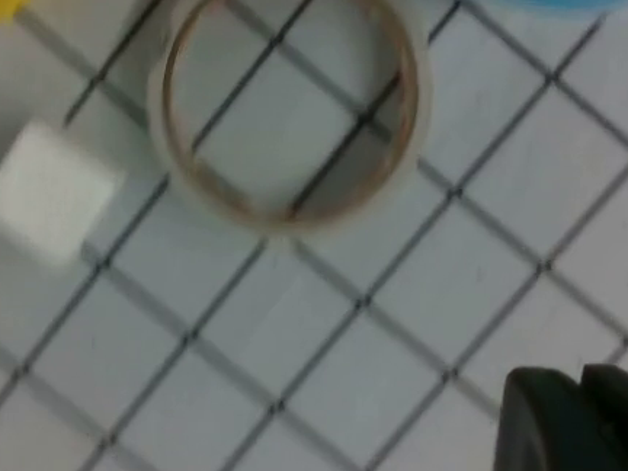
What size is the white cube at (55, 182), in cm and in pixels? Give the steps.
Actual span ≈ 3.8 cm
Edge pixels: (17, 243), (78, 147)
Span in the image = √((78 − 17)² + (243 − 147)²) = 114 px
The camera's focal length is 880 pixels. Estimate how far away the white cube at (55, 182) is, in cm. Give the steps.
Depth = focal length × actual span ÷ span in the image = 880 × 3.8 ÷ 114 = 29.3 cm
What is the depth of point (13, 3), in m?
0.296
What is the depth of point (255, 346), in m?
0.316
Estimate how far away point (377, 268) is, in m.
0.311
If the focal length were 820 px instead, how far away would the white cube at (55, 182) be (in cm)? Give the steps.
Depth = focal length × actual span ÷ span in the image = 820 × 3.8 ÷ 114 = 27.3 cm
